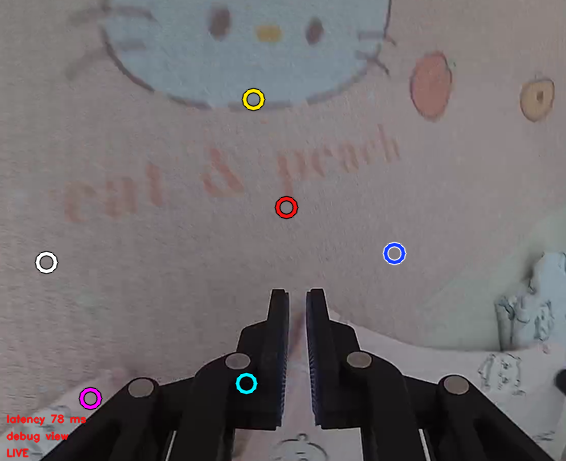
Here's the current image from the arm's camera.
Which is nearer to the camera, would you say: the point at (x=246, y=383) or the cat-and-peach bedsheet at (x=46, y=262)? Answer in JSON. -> {"value": "point at (x=246, y=383)"}
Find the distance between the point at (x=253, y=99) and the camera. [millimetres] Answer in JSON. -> {"value_mm": 147}
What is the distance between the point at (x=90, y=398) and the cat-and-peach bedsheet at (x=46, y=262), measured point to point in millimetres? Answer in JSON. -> {"value_mm": 63}
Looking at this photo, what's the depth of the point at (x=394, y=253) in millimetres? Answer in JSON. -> {"value_mm": 174}
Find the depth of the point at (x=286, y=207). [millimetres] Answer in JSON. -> {"value_mm": 154}
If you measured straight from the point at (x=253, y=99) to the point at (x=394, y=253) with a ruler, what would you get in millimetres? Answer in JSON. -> {"value_mm": 114}
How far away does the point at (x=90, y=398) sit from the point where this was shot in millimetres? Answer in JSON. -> {"value_mm": 107}
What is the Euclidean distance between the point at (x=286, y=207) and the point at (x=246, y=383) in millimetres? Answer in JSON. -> {"value_mm": 96}
